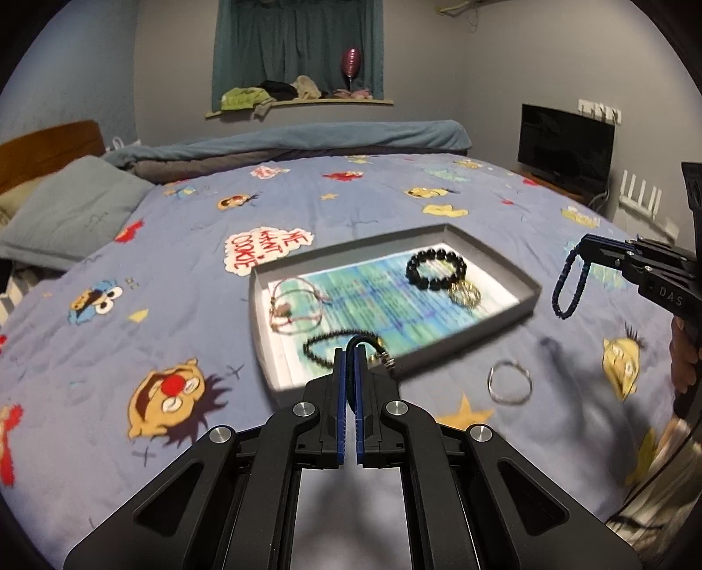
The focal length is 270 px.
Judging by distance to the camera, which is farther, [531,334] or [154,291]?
[154,291]

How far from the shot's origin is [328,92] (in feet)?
7.17

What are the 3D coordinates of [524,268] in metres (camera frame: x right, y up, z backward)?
(0.261, 0.032, -0.347)

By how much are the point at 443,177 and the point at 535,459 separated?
821 millimetres

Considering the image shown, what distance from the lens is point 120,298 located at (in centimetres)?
30.2

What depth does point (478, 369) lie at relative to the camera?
0.22m

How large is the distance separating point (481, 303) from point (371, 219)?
28.0cm

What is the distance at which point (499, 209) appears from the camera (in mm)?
549

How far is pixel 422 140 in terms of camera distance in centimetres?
113.5

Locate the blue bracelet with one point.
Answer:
[568, 285]

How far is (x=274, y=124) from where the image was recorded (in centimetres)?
187.1

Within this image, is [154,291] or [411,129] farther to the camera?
[411,129]

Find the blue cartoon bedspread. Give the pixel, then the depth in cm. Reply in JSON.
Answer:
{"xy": [132, 285], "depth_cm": 32.6}

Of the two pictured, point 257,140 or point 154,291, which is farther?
point 257,140

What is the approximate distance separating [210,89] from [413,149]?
173.4cm

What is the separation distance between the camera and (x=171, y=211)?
586 mm

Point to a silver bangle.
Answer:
(509,382)

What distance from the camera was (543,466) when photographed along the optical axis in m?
0.14

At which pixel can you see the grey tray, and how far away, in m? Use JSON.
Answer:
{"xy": [480, 257], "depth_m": 0.341}

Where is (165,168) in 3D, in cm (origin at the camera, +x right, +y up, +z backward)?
(-79.2, 52.0, -87.1)

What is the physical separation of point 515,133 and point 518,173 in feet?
1.18

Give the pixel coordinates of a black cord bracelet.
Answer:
(373, 347)

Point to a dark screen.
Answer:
(566,149)
